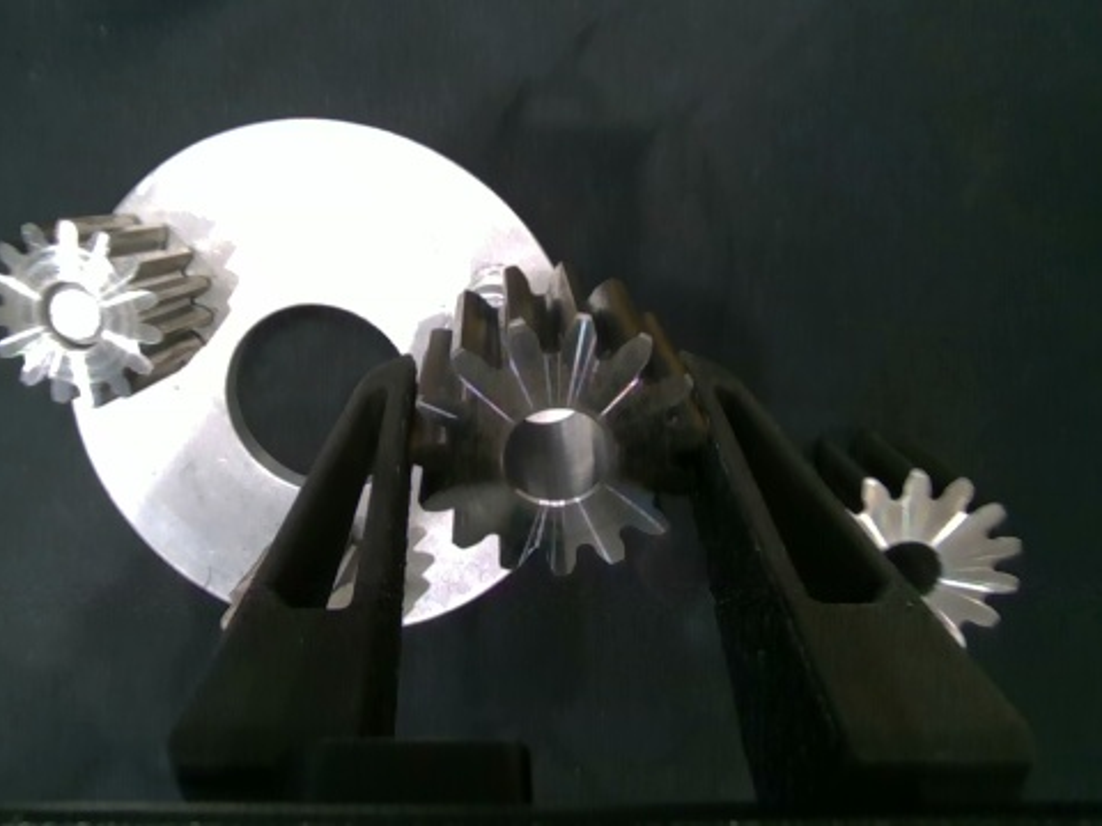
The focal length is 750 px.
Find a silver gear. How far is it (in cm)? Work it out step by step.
Location: (99, 313)
Endpoints: (85, 220), (109, 399)
Apparent size = sqrt((109 - 85)^2 + (399 - 220)^2) = 181 px
Physical size ≈ 4.0 cm
Depth = focal length * physical size / apparent size = 750 * 4.0 / 181 = 16.6 cm
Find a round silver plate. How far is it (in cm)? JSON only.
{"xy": [329, 216], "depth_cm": 18.0}
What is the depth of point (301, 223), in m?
0.181
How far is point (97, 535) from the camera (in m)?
0.221
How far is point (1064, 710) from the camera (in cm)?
20.6
